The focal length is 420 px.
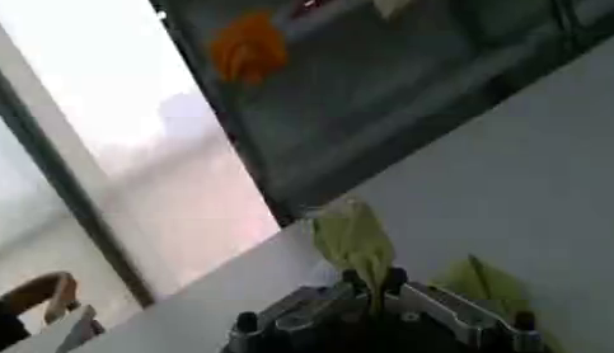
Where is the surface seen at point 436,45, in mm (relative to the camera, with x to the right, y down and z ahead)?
(491, -496, 1534)

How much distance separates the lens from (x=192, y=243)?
70.75 inches

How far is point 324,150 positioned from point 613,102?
2.847 ft

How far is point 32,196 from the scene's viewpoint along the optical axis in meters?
1.711

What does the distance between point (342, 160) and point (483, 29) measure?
79.4 centimetres

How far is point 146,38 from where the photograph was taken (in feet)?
5.259

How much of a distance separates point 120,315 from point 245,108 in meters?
1.057

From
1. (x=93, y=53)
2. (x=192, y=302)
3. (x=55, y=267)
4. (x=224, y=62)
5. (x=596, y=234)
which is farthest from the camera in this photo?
(x=55, y=267)

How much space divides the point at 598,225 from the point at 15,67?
6.123 feet

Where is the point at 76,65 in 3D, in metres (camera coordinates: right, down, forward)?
(-0.835, -0.408, 1.611)

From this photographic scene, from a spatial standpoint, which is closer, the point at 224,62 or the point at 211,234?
the point at 224,62

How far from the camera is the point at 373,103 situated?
4.975 ft

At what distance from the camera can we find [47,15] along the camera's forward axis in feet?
5.137

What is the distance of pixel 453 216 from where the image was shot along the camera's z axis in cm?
41.4

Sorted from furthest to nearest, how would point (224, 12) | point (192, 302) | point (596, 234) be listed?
point (224, 12), point (192, 302), point (596, 234)

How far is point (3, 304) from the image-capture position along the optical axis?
1579 mm

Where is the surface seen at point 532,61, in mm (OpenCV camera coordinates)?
(733, -374, 1291)

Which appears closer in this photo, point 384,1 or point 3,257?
point 384,1

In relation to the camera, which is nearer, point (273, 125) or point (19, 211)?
point (273, 125)

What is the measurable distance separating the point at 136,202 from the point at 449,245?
1593mm

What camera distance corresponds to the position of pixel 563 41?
112.2 cm

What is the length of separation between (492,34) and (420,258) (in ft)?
4.465

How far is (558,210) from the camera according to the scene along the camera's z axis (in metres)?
0.331
